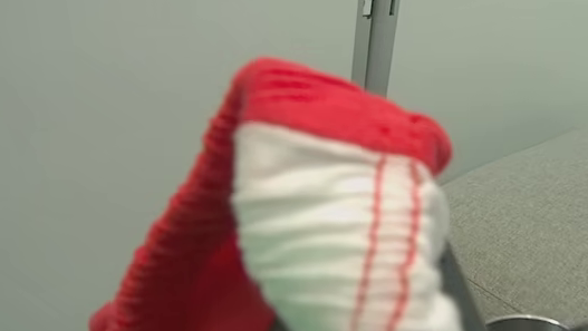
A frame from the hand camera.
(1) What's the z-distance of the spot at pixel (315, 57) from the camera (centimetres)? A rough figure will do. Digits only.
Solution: 70
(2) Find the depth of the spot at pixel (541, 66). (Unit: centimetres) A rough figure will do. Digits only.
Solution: 107
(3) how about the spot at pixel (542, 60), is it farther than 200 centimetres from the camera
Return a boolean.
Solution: false
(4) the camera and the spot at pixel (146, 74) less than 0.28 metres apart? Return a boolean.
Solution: false
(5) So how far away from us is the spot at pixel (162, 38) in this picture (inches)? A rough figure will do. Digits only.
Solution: 23
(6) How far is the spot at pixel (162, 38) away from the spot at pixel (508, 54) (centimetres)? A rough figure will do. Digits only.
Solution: 67
